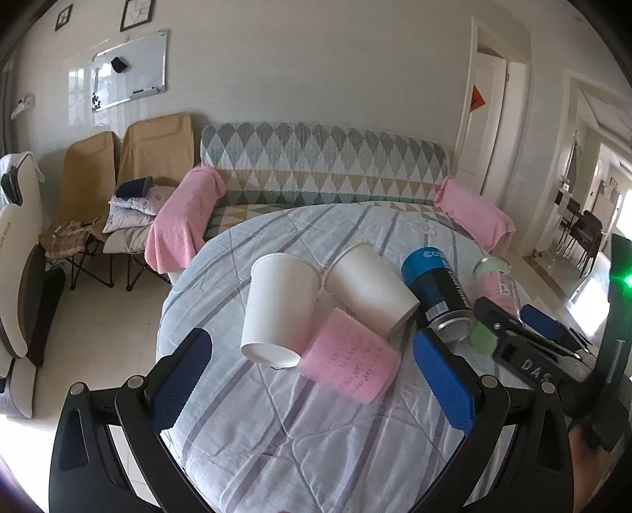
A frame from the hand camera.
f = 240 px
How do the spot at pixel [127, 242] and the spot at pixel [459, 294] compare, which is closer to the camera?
It looks like the spot at pixel [459, 294] is nearer.
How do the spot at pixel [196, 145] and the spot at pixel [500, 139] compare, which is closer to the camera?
It looks like the spot at pixel [196, 145] is nearer.
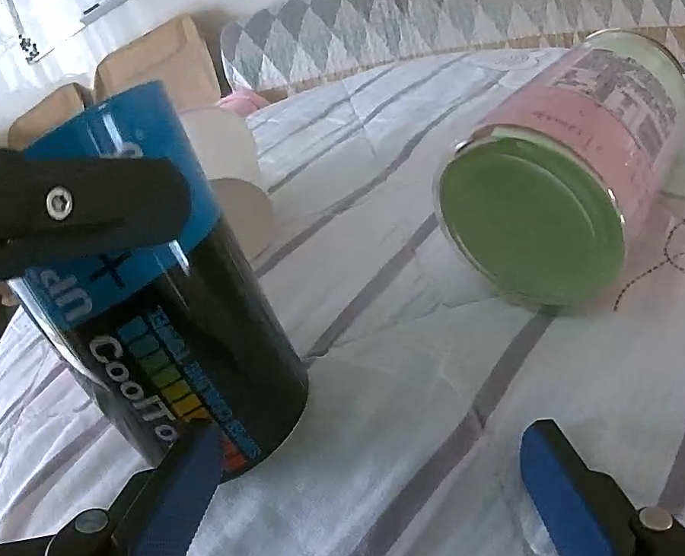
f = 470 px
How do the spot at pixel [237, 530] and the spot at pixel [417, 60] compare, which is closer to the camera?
It looks like the spot at pixel [237, 530] is nearer.
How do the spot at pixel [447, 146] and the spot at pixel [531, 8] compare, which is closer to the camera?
It looks like the spot at pixel [447, 146] is nearer.
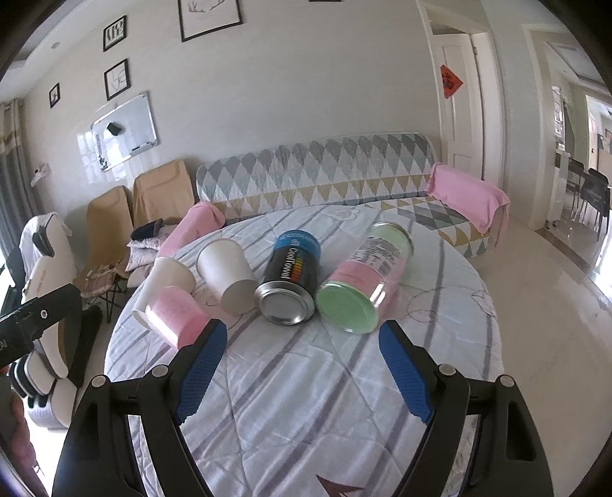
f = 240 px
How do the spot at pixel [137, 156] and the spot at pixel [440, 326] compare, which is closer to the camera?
It looks like the spot at pixel [440, 326] is nearer.
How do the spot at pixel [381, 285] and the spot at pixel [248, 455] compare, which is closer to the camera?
It looks like the spot at pixel [248, 455] is nearer.
